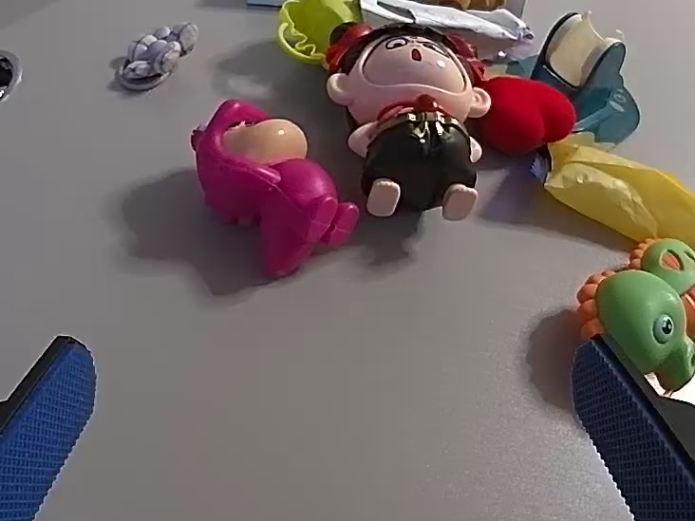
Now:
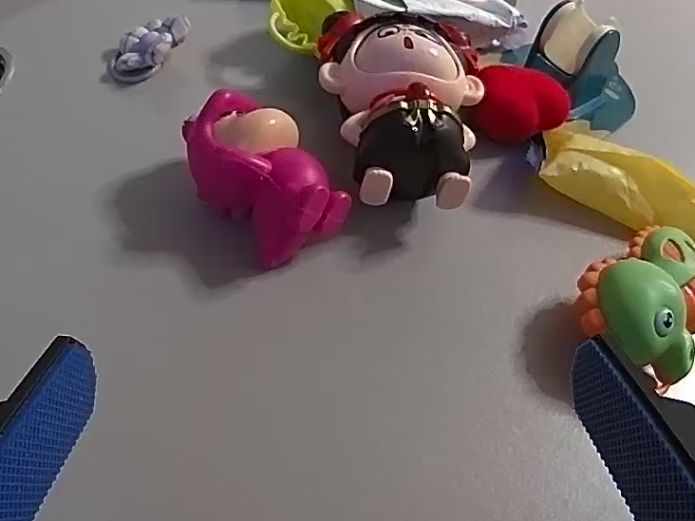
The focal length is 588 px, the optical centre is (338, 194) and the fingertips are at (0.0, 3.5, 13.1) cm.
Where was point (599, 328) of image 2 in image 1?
[599, 334]
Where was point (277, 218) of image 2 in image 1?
[284, 228]
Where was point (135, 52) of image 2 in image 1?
[143, 60]
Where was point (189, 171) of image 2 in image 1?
[197, 180]
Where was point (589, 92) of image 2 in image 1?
[594, 104]
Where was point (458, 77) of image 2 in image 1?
[465, 89]
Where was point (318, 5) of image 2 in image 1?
[326, 15]
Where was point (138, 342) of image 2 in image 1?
[142, 348]
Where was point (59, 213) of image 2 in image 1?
[65, 222]
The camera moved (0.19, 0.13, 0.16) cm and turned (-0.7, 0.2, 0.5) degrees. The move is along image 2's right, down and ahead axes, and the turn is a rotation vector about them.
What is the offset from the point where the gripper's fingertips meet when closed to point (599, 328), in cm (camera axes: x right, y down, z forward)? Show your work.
Same point in image 1: (599, 334)
Lens distortion: too large to triangulate
Depth by eye ≈ 17.9 cm
Right of the camera ≈ 8.7 cm
Down from the camera ≈ 4.5 cm
Offset = (right, down, depth) - fingertips = (8.7, 4.5, 17.9) - (0.0, 3.5, 13.1) = (8.7, 1.0, 4.8) cm
Between the fingers? no
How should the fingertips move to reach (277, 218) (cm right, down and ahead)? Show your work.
Same point in image 1: (284, 228)
Lens distortion: small
Without the rotation = (284, 228) rotated by (0.7, -0.2, -0.5) degrees = (282, 221)
Parallax in x = 282 - 277 = 5 px, too small to triangulate
Depth by eye ≈ 19.2 cm
Right of the camera = (x - centre x) * depth / focal length = (277 - 338) * 19.2 / 588 = -2.0 cm
Down from the camera = (y - centre y) * depth / focal length = (218 - 194) * 19.2 / 588 = 0.8 cm
Offset = (right, down, depth) - fingertips = (-2.0, 0.8, 19.2) - (0.0, 3.5, 13.1) = (-2.0, -2.7, 6.1) cm
Between the fingers? no
